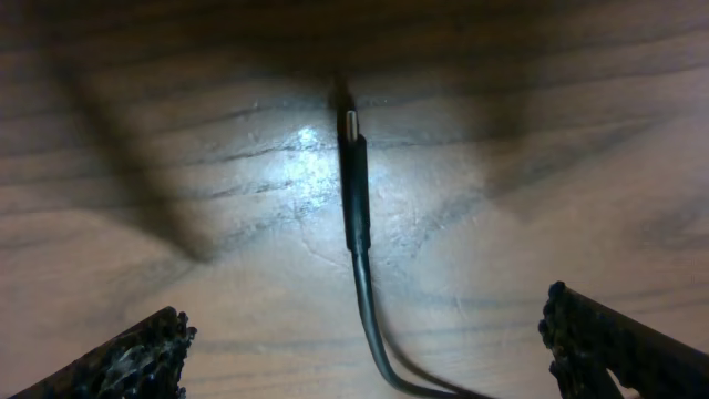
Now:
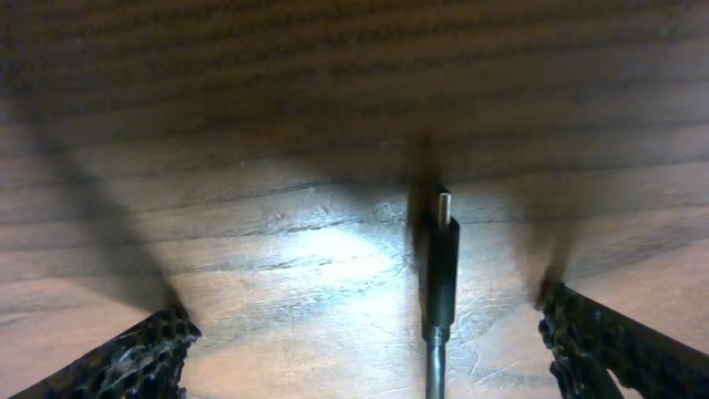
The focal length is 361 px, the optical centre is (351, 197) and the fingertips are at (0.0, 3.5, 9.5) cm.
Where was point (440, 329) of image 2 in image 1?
[358, 237]
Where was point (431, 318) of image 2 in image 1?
[349, 229]
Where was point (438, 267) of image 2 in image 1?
[354, 181]
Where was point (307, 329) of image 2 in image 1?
[254, 259]
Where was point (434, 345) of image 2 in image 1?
[357, 253]
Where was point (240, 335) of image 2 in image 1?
[194, 266]
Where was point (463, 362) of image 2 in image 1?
[401, 287]
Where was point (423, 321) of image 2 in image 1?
[346, 236]
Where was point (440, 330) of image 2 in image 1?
[359, 238]
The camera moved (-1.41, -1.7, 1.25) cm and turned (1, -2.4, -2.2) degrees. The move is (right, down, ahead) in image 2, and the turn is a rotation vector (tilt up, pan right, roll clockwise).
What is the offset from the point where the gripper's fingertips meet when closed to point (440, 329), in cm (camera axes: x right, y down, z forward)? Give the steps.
In image 1: (358, 237)
Lens distortion: small
With the camera's turn undone = (358, 237) rotated by (-1, 2.4, 2.2) degrees = (372, 244)
Disparity in y = 244 - 329 = -85 px
Pixels from centre = 244 - 197 = 47 px
Depth = (focal length * move down - pixels from centre * move ahead) / disparity = (361 * (-1.7) - 47 * 1.25) / (-85) = (-613.7 - 58.75) / (-85) = -672.45 / (-85) = 7.9 cm
Right of the camera = (x - centre x) * depth / focal length = (440 - 351) * 7.9 / 361 = 1.9 cm
Down from the camera = (y - centre y) * depth / focal length = (329 - 197) * 7.9 / 361 = 2.9 cm
Offset = (right, down, depth) - fingertips = (1.9, 2.9, 7.9) - (0.0, 3.5, 9.5) = (1.9, -0.6, -1.6) cm
Between the fingers? maybe
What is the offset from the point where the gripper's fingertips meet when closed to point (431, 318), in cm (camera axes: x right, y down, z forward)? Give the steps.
In image 1: (349, 229)
Lens distortion: small
With the camera's turn undone = (349, 229) rotated by (-1, 2.4, 2.2) degrees = (363, 236)
Disparity in y = 236 - 318 = -82 px
Pixels from centre = 236 - 197 = 39 px
Depth = (focal length * move down - pixels from centre * move ahead) / disparity = (361 * (-1.7) - 39 * 1.25) / (-82) = (-613.7 - 48.75) / (-82) = -662.45 / (-82) = 8.1 cm
Right of the camera = (x - centre x) * depth / focal length = (431 - 351) * 8.1 / 361 = 1.8 cm
Down from the camera = (y - centre y) * depth / focal length = (318 - 197) * 8.1 / 361 = 2.7 cm
Offset = (right, down, depth) - fingertips = (1.8, 2.7, 8.1) - (0.0, 3.5, 9.5) = (1.8, -0.8, -1.4) cm
Between the fingers? maybe
